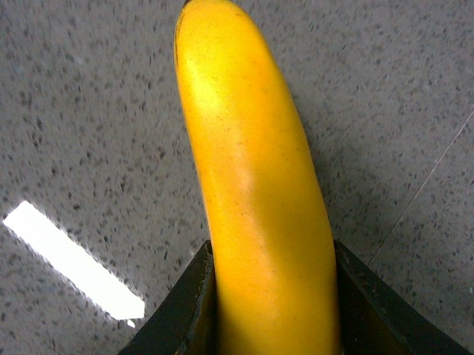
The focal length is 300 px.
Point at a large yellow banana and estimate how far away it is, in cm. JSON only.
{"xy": [272, 239], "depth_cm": 7.4}
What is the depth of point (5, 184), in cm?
11.6
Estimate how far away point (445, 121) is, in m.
0.145
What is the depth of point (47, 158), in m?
0.120
